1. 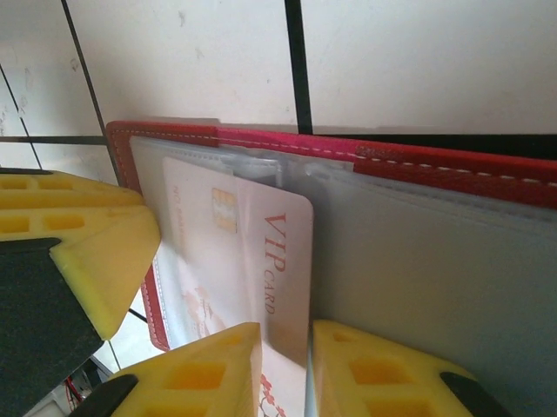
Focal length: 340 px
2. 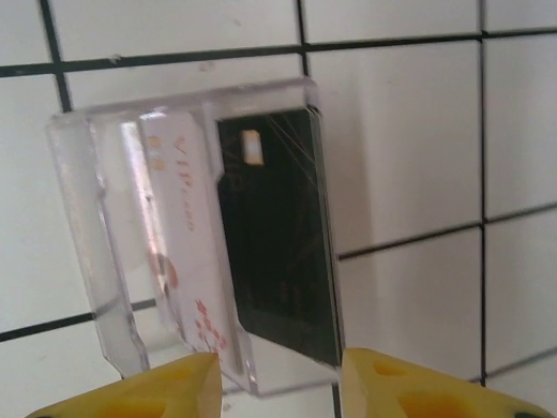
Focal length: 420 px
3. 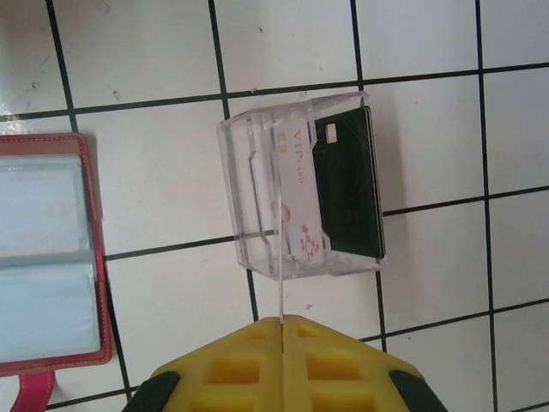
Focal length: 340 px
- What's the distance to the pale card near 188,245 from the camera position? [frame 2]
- 14.5 cm
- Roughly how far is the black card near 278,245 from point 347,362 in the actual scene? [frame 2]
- 6.6 cm
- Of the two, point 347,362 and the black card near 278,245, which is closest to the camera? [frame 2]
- Point 347,362
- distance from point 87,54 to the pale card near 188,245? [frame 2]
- 8.3 cm
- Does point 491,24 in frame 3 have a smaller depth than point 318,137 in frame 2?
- No
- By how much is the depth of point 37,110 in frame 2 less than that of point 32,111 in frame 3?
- 5.9 cm
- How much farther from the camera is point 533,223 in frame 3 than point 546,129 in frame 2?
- 4.2 cm
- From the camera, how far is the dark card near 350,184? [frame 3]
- 20.1 cm
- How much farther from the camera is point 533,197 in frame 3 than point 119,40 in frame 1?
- 17.3 cm
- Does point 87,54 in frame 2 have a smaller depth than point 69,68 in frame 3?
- Yes
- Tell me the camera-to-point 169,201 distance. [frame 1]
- 11.5 cm
